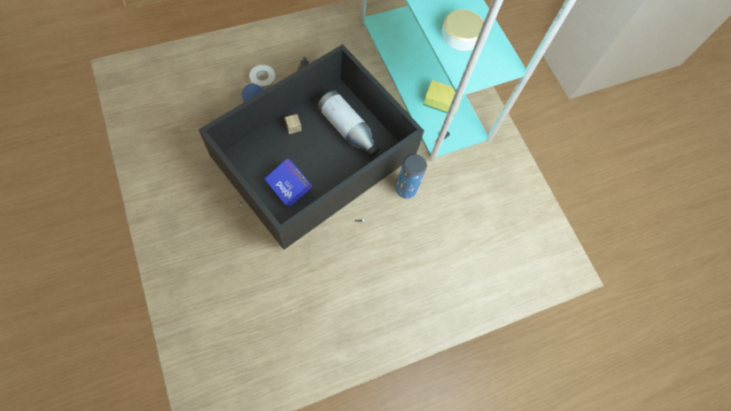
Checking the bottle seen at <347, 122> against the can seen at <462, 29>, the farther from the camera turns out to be the bottle.
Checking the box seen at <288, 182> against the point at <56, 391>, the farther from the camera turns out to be the point at <56, 391>.
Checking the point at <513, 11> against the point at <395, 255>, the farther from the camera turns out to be the point at <513, 11>.
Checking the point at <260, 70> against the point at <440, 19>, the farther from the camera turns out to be the point at <260, 70>.
